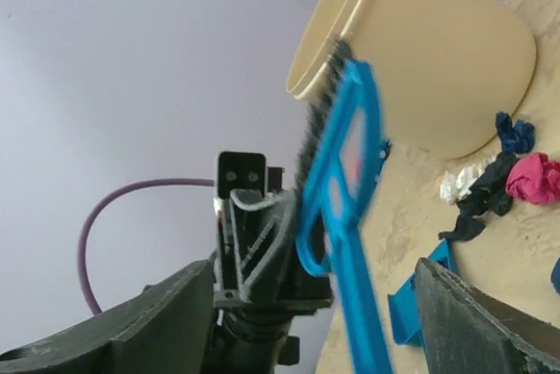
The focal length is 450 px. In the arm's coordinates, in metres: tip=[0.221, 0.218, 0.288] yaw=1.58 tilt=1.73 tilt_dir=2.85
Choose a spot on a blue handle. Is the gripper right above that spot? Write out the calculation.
Blue handle: pixel (366, 345)
Spot straight below the gripper: right of the image
Error right in the image ≈ -0.009 m
Error up in the image ≈ -0.001 m
Image right, in the arm's axes = (cos(yaw), sin(yaw)) = (cos(1.58), sin(1.58)) = (-0.009, 1.000)
Image up, in the arm's axes = (-sin(yaw), cos(yaw)) = (-1.000, -0.009)
Move = error right · image right + error up · image up = -0.009 · (-0.009, 1.000) + (-0.001) · (-1.000, -0.009) = (0.001, -0.009) m
Goal = tip + move = (0.221, 0.218) + (0.001, -0.009) = (0.222, 0.209) m
Distance to move = √(0.001² + (-0.009)²) = 0.009 m
Lined up (within 0.02 m)? 0.009 < 0.02, so yes
